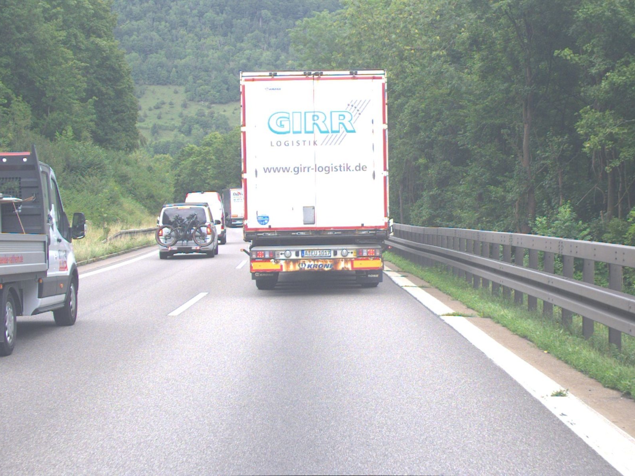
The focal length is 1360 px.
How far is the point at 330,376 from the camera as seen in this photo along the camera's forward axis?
12.5m

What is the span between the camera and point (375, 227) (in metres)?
22.9

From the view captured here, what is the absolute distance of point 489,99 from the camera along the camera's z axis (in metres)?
48.0

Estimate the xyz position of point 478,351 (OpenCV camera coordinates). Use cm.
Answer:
(174, 122, 1467)

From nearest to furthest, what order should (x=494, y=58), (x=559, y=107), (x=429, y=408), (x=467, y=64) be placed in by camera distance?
(x=429, y=408) < (x=494, y=58) < (x=559, y=107) < (x=467, y=64)

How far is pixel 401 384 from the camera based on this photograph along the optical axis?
39.5ft

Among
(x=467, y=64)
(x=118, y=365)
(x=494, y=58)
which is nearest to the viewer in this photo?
(x=118, y=365)

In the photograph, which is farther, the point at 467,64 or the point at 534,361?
the point at 467,64

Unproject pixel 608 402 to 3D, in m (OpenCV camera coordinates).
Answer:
(2.36, 1.33, 11.02)

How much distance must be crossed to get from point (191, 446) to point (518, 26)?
114 feet

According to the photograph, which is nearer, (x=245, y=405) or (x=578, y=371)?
(x=245, y=405)

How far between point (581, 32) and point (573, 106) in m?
11.6

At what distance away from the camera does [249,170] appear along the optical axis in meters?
22.9

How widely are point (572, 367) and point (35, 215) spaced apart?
608cm

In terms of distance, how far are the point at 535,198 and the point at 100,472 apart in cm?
3437

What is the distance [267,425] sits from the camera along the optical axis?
382 inches

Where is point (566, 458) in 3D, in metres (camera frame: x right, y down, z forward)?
(1.55, 1.37, 8.47)

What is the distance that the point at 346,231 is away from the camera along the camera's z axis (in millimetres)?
23014

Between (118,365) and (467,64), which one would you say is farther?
(467,64)

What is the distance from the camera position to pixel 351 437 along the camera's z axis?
927cm

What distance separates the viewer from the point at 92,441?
9.16m

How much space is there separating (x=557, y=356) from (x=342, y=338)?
296 centimetres

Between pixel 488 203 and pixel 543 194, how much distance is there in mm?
7577
